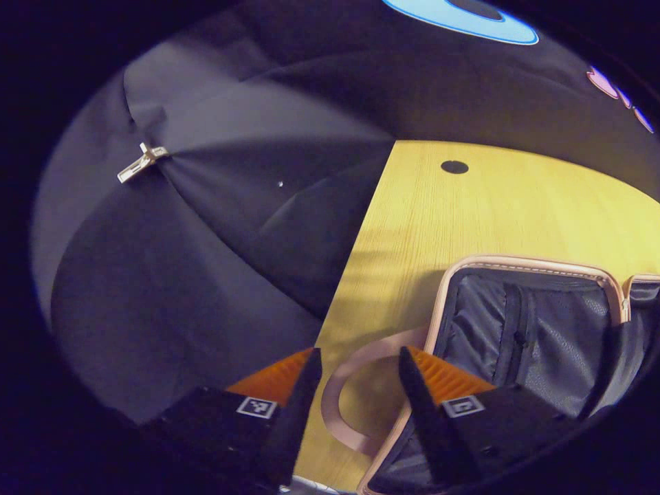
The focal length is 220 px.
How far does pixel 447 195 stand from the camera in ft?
0.988

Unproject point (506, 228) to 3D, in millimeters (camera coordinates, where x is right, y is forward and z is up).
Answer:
(240, 230, 32)

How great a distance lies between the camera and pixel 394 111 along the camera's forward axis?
35.1cm

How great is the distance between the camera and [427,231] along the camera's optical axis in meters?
0.275

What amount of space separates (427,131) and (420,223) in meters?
0.270

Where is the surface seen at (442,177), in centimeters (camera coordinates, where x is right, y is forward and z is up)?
(19.2, 32.9, 14.2)

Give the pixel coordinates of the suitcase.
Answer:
(538, 323)

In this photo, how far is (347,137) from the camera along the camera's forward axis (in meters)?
0.415

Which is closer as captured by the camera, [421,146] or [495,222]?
[495,222]

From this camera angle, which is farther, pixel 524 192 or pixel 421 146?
pixel 421 146

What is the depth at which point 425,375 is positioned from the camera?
0.091 metres

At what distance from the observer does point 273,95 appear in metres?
0.320

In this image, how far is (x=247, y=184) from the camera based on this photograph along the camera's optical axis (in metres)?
0.398

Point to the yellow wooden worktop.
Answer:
[469,213]

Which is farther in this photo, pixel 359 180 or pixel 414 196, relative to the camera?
pixel 359 180

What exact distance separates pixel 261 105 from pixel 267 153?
117 mm

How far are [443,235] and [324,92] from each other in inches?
14.86

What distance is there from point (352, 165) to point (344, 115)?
0.433ft

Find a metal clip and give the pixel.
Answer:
(141, 161)

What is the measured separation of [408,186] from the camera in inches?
13.38
